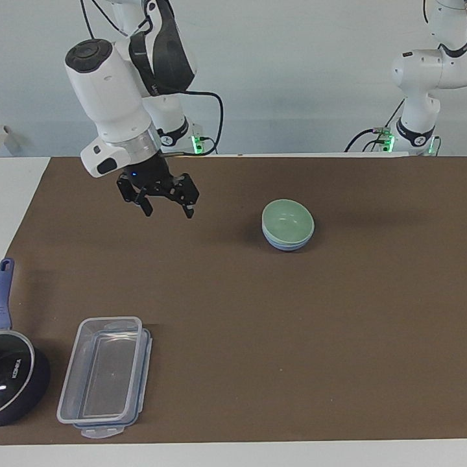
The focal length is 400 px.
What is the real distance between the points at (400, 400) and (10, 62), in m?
1.895
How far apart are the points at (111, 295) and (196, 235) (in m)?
0.253
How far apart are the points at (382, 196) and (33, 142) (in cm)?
174.1
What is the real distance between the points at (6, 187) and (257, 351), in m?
0.886
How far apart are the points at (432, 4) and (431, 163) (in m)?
0.433
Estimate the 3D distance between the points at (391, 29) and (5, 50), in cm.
152.0
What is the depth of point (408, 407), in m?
0.826
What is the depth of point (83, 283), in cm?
97.5
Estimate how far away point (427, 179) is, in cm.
120.0
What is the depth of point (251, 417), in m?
0.809
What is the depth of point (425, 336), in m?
0.917
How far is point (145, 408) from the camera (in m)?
0.811
